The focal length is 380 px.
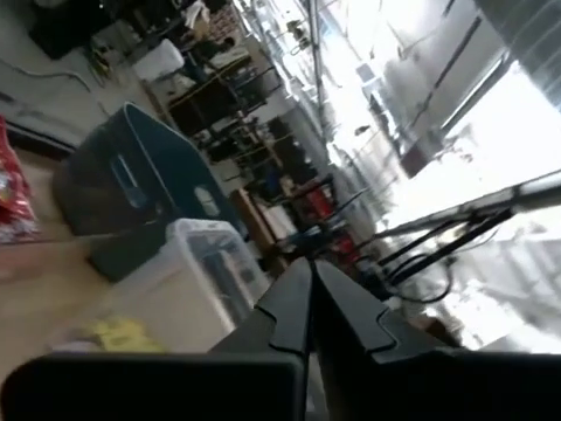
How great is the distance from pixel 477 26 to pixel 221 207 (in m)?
3.293

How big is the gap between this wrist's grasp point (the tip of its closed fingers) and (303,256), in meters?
1.795

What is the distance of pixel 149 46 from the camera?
4916 millimetres

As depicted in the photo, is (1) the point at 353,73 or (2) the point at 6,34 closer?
(2) the point at 6,34

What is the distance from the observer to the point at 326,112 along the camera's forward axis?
211.11 inches

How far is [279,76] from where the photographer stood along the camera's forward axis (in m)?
5.337

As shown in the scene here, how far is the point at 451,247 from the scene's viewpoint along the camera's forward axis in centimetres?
172.4

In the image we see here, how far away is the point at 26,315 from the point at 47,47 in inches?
129.22

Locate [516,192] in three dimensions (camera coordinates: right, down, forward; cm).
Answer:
(163.9, -12.5, 261.7)

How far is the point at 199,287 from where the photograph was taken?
0.243 metres

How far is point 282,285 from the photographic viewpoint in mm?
85

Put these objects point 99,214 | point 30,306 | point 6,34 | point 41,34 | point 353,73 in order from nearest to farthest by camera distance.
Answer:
point 30,306 < point 99,214 < point 6,34 < point 41,34 < point 353,73

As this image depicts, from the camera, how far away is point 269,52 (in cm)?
528.8

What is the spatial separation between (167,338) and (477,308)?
5.391 metres

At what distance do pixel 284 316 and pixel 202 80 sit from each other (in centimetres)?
561.1

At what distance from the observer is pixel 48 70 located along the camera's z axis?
9.051ft

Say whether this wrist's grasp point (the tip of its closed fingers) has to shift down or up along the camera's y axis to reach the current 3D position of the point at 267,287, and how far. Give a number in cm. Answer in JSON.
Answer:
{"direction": "down", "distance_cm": 6.5}

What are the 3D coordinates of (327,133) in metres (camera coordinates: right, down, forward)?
(0.677, -1.091, 5.418)

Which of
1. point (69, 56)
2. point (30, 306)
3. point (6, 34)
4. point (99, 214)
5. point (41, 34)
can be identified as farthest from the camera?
point (69, 56)

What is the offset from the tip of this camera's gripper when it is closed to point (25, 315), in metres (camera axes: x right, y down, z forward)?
(-0.209, 0.062, 0.182)

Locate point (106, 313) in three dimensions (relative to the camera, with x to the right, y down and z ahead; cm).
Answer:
(-12.4, 7.4, 26.9)

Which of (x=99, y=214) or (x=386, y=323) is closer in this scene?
(x=386, y=323)

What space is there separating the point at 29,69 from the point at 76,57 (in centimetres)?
101.3

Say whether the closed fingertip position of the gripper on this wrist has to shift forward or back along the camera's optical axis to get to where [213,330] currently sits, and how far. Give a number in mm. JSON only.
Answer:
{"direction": "forward", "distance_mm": 130}

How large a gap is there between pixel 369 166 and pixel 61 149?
513.8cm

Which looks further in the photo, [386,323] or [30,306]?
[30,306]

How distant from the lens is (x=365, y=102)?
522.6cm
